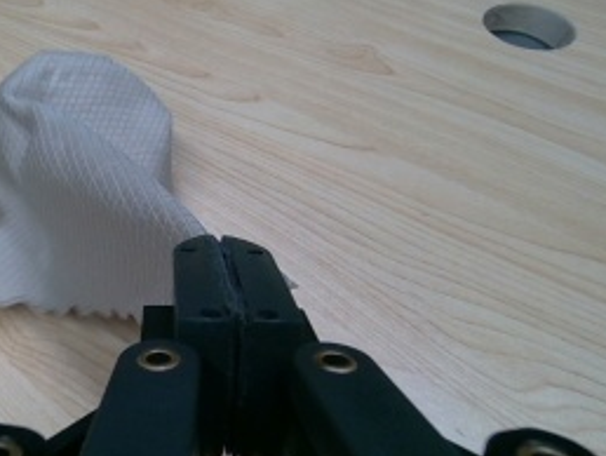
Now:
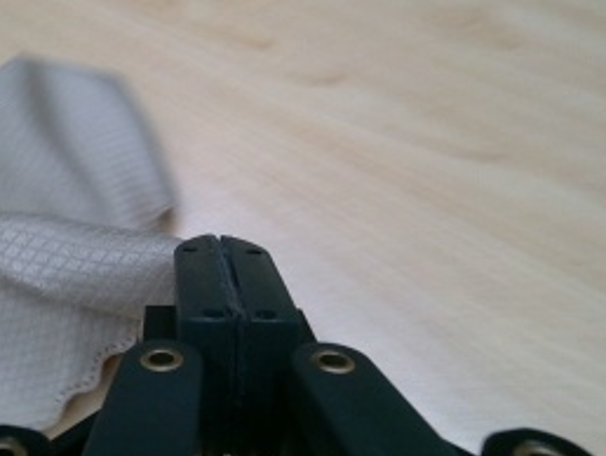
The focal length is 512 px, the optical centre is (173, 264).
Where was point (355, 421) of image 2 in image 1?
on the gripper
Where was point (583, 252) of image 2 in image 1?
[425, 208]
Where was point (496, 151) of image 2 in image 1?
[370, 144]
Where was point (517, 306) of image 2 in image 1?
[376, 244]
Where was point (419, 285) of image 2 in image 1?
[308, 232]
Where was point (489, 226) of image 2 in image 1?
[361, 193]
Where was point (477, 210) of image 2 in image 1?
[353, 183]
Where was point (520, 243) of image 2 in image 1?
[381, 203]
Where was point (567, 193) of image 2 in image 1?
[417, 171]
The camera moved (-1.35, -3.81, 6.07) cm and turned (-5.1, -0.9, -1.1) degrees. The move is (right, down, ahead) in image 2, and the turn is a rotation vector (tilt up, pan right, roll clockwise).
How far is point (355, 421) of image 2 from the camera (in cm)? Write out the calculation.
Same point in image 1: it moves with the camera, so can't triangulate
Depth ≈ 6.1 cm
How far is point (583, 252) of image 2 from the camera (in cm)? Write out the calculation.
Same point in image 1: (425, 208)
Lens distortion: small
Without the rotation = (425, 208) rotated by (5.1, 0.9, 1.1) degrees = (440, 166)
Shift in x = 440 - 583 = -143 px
Pixels from centre = 440 - 173 = 267 px
Depth = (focal length · move right - pixels from centre · move ahead) / shift = (512 · (-1.35) - 267 · 6.07) / (-143) = (-691.2 - 1620.69) / (-143) = -2311.89 / (-143) = 16.2 cm
